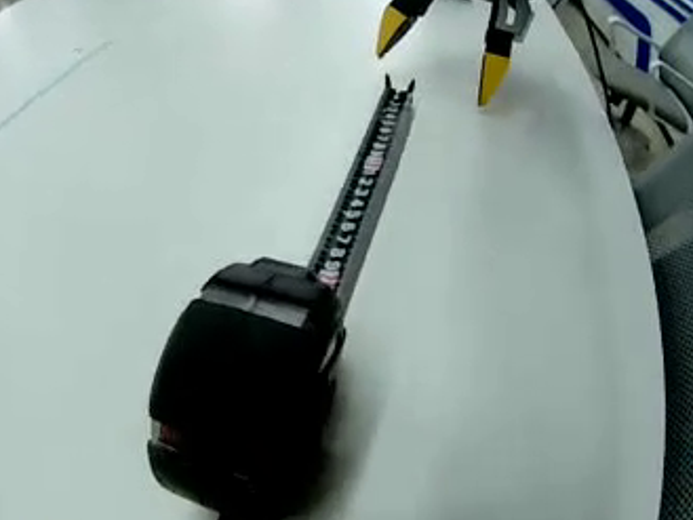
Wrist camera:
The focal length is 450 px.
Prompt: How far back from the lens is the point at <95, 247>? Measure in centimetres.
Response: The range from the camera to the point at <95, 247> is 24.3 centimetres.

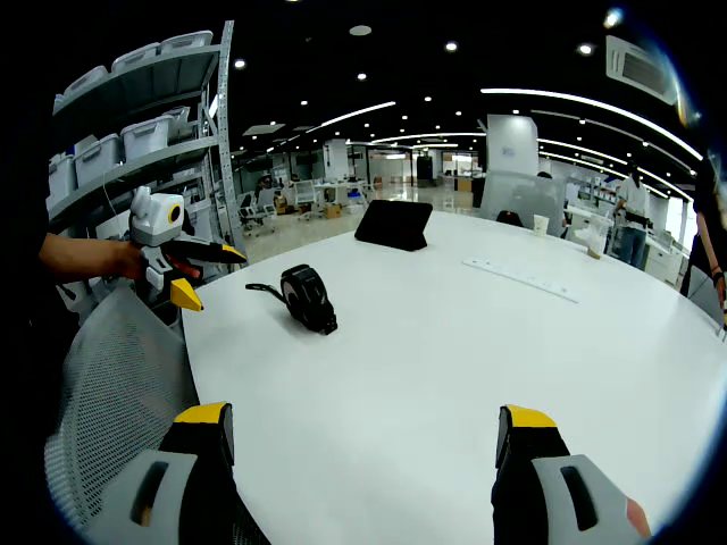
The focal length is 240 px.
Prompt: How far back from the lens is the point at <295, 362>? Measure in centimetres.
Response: The range from the camera to the point at <295, 362> is 28.9 centimetres.

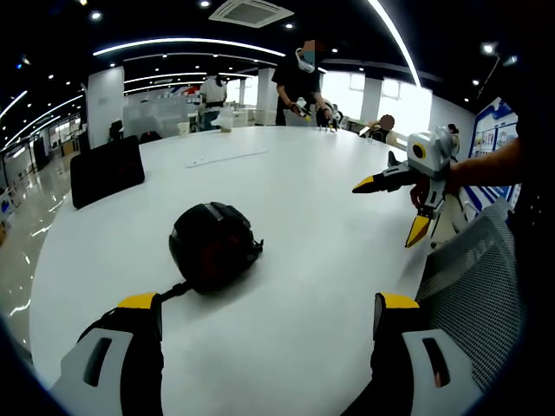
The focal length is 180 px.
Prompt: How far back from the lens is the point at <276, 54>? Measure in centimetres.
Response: The range from the camera to the point at <276, 54> is 401.0 centimetres.

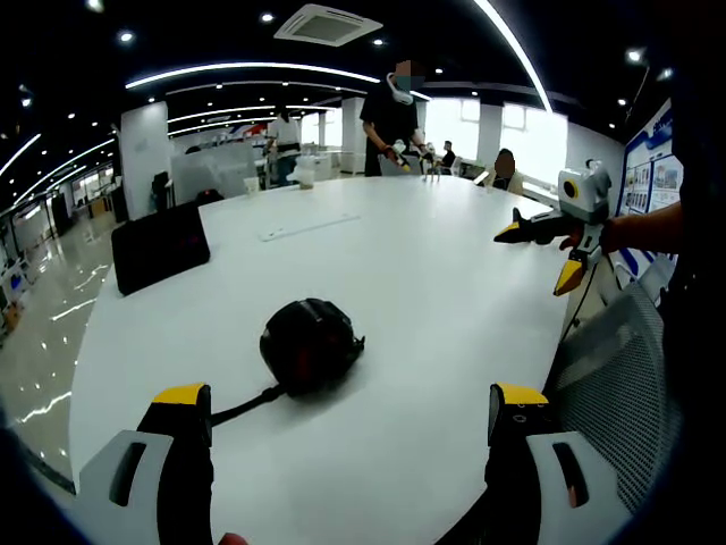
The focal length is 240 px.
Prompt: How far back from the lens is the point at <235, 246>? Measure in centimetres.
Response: The range from the camera to the point at <235, 246> is 51.5 centimetres.

